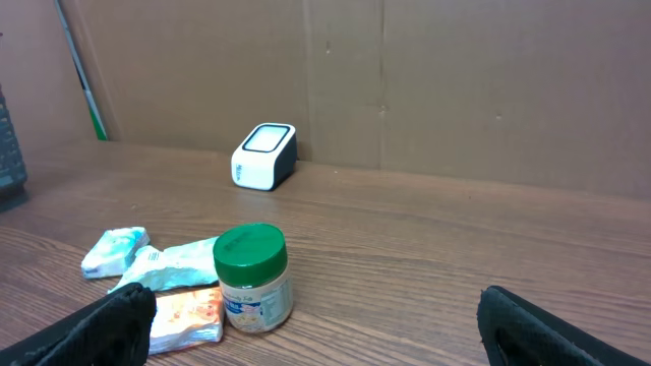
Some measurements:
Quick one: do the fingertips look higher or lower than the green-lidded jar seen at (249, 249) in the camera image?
The fingertips are lower in the camera image.
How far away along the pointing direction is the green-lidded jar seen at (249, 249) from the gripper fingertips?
16.9 cm.
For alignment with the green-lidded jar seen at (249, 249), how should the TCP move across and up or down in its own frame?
Go 6.6 cm left and 10.5 cm down.
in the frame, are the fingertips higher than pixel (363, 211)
No.
